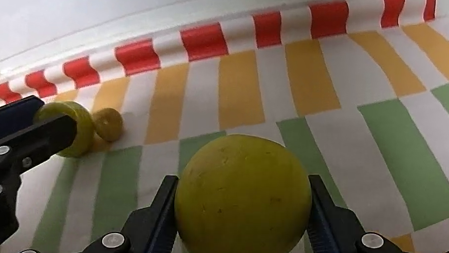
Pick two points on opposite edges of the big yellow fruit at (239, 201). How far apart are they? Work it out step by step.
True size ≈ 4.5 cm
Endpoints: (176, 188), (308, 217)
Apparent size = √((308 - 176)² + (217 - 188)²) = 135 px
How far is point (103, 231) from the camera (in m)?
0.185
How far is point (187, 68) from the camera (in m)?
0.315
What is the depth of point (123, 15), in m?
0.307
